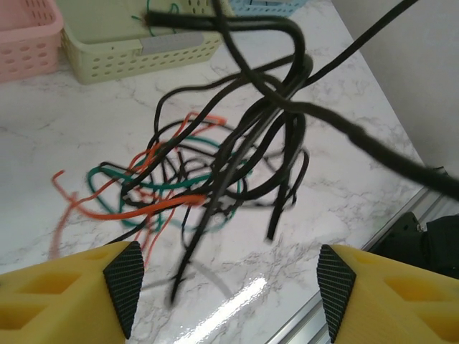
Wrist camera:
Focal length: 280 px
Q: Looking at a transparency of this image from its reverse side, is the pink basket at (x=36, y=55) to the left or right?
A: right
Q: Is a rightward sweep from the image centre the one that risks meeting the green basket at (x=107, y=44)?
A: no
